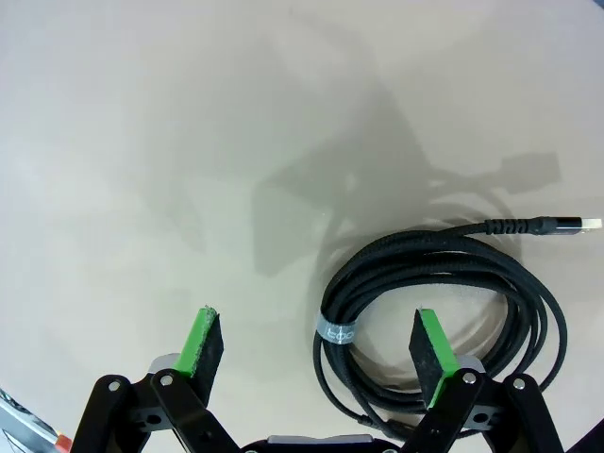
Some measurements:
What depth would a depth sensor at the camera report for point (279, 23) (inches)? about 4.9 inches
Point (577, 316) or point (248, 47), farther from camera? point (577, 316)
I need the actual distance from point (248, 47) to point (413, 40), not the on-screen one. Measure in inches. about 2.7 inches
Which object lies further away from the lens, point (519, 209) or point (413, 40)? point (519, 209)
Point (275, 167) is how far from the camera (inches)? about 5.9 inches
